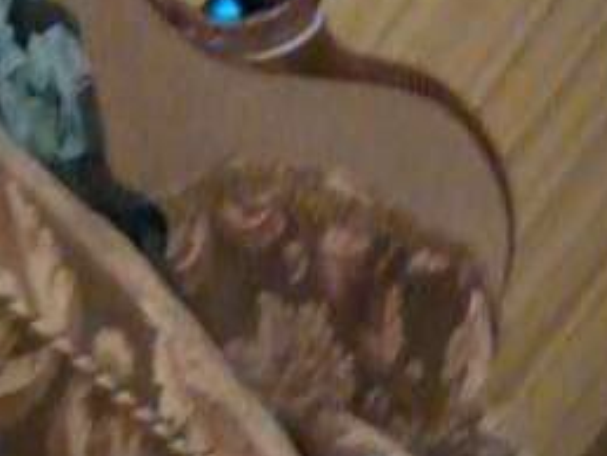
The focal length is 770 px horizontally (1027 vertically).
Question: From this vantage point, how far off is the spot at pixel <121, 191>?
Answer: ~1.36 m

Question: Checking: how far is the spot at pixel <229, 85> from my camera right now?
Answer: ~1.68 m

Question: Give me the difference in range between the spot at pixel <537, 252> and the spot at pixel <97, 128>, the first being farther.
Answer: ~1.43 m

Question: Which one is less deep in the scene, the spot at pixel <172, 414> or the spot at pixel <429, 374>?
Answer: The spot at pixel <172, 414>

